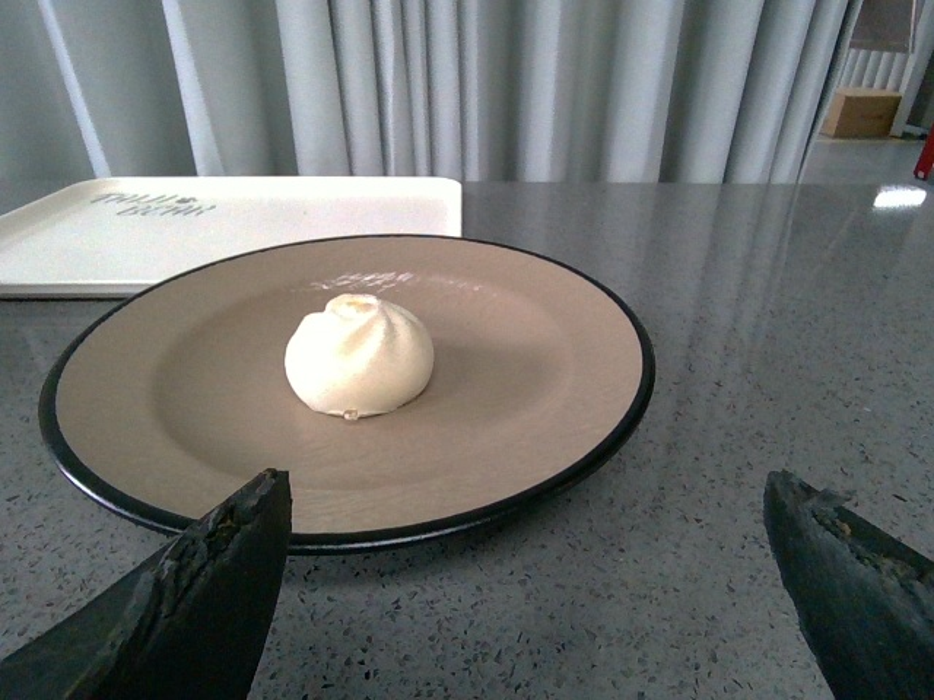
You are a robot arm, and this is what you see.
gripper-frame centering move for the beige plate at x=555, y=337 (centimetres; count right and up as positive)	(3.1, -5.3)
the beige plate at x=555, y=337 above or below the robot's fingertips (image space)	above
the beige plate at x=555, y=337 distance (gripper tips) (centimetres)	16.5
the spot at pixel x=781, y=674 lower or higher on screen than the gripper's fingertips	lower
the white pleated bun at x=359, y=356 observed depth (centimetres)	21.8
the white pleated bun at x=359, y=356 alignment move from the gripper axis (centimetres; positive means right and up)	(-4.9, -3.9)
